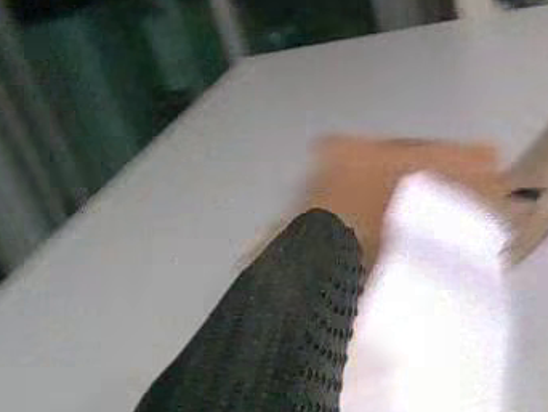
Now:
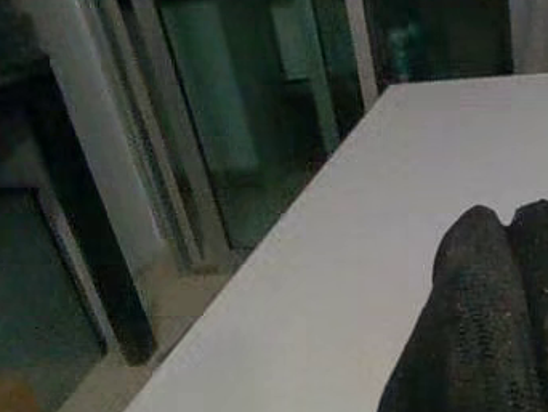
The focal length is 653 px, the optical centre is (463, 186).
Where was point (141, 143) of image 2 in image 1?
[20, 165]
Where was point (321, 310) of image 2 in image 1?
[179, 203]
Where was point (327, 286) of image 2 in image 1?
[185, 190]
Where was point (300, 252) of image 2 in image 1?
[163, 175]
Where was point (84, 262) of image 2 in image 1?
out of view
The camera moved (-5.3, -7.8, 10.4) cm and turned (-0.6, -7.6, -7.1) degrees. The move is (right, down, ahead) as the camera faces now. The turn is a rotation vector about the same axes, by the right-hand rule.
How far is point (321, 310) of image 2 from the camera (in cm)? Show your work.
In image 1: (179, 203)
Lens distortion: small
Without the rotation = (179, 203) rotated by (0.6, 7.6, 7.1) degrees = (277, 167)
Disparity in y = 167 − 310 = -143 px
Pixels from centre = 167 − 186 = -19 px
Depth = (focal length × move down − pixels from centre × move ahead) ÷ disparity = (653 × (-7.8) − (-19) × 10.4) ÷ (-143) = (-5093.4 − (-197.6)) ÷ (-143) = -4895.8 ÷ (-143) = 34.2 cm
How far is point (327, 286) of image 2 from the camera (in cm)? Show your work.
In image 1: (185, 190)
Lens distortion: small
Without the rotation = (185, 190) rotated by (0.6, 7.6, 7.1) degrees = (284, 156)
Disparity in y = 156 − 286 = -130 px
Pixels from centre = 156 − 186 = -30 px
Depth = (focal length × move down − pixels from centre × move ahead) ÷ disparity = (653 × (-7.8) − (-30) × 10.4) ÷ (-130) = (-5093.4 − (-312)) ÷ (-130) = -4781.4 ÷ (-130) = 36.8 cm
